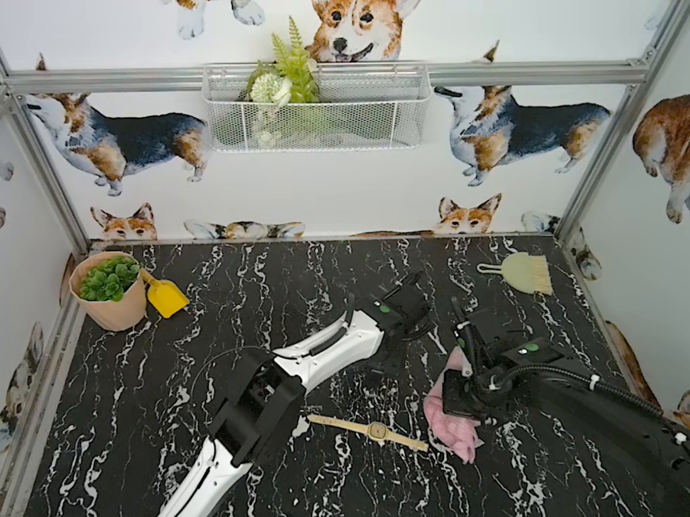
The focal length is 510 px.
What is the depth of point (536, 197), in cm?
120.5
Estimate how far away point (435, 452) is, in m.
0.902
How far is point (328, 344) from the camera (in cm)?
66.7
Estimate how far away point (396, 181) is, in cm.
115.5
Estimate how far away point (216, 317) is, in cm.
110.5
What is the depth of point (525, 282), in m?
1.149
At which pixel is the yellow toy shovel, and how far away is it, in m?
(164, 295), 1.120 m
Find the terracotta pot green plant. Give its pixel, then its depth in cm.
(111, 286), 96.7 cm
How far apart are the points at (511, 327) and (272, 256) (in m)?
0.557
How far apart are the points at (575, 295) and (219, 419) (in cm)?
87.7
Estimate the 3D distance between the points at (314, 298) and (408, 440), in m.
0.367
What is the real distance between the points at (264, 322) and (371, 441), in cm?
33.7
